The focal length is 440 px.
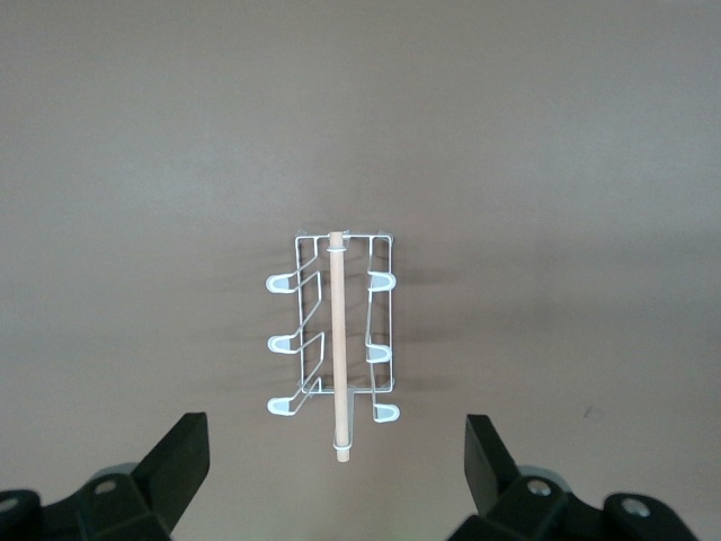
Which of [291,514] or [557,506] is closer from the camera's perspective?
[557,506]

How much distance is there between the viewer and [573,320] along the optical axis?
62.8cm

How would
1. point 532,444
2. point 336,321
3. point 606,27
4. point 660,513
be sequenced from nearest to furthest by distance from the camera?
point 660,513, point 336,321, point 606,27, point 532,444

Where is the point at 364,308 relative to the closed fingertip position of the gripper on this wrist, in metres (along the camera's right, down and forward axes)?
(0.011, -0.015, 0.460)

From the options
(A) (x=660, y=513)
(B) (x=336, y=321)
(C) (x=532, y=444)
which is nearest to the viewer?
(A) (x=660, y=513)

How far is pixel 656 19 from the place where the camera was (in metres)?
0.57

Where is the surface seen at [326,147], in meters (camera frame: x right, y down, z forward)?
(-0.051, -0.174, 0.591)

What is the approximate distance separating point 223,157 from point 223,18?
177 millimetres

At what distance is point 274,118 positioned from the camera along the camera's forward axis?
1.922 ft

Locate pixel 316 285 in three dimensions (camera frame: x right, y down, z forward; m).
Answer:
(-0.068, 0.015, 0.619)

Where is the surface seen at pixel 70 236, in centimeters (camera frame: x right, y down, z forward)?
(-41.4, -5.5, 61.0)

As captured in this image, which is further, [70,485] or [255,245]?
[70,485]

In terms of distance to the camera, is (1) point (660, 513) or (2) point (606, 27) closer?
(1) point (660, 513)

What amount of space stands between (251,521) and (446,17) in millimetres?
783

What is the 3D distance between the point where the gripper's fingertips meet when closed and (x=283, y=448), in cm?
54.5

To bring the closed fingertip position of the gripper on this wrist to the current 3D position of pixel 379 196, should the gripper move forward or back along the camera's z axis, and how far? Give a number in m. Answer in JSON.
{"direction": "forward", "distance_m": 0.437}

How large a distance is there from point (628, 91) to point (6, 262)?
89.3 cm

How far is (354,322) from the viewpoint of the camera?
2.060 feet

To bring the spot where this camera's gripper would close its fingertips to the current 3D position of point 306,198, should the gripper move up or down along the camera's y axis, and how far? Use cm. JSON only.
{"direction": "up", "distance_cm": 16.7}

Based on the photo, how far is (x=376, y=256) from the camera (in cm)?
61.3

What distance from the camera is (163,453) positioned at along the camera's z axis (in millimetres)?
121

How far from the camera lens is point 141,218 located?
0.61 metres

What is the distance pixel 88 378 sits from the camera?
0.64m

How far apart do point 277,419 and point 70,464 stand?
329mm

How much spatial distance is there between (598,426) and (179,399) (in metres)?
0.63

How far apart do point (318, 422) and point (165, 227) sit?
359 millimetres

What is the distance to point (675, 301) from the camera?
0.62 meters
